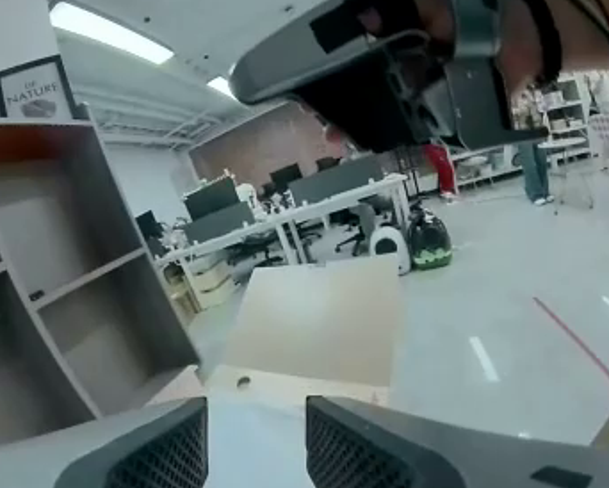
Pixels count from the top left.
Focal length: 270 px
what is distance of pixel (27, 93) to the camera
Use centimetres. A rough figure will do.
32cm.
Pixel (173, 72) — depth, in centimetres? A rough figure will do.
259cm.
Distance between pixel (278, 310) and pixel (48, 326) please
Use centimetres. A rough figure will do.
46cm.
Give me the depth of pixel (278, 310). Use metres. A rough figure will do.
0.57m.
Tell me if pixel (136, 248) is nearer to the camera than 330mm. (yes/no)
No.
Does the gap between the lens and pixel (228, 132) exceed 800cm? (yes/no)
No.
